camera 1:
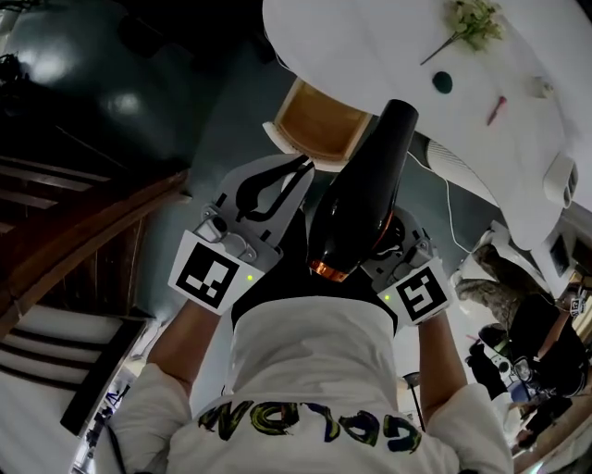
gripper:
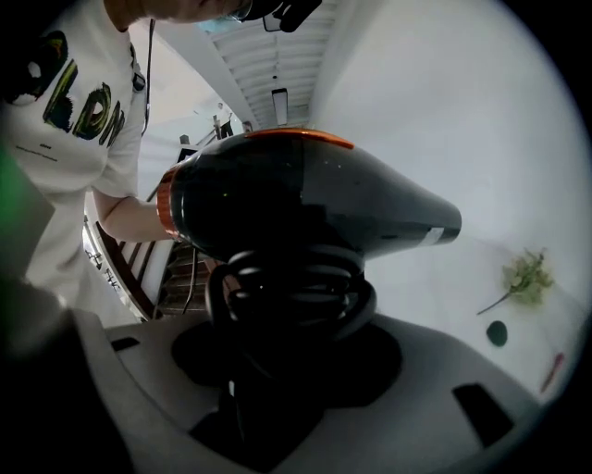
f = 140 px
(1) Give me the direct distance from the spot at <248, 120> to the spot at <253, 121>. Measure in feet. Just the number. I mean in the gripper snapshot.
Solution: 0.4
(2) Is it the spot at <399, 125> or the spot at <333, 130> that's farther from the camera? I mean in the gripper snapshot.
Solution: spot at <333, 130>
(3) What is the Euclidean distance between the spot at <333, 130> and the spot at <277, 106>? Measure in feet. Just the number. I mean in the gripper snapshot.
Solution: 3.1
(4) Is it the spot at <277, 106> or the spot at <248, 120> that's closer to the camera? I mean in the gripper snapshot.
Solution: spot at <277, 106>
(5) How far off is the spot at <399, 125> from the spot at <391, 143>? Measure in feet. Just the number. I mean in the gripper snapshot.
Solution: 0.5
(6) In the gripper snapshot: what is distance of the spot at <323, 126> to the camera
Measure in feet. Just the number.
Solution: 6.4
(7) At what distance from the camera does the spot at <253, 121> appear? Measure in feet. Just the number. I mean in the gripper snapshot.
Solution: 7.1
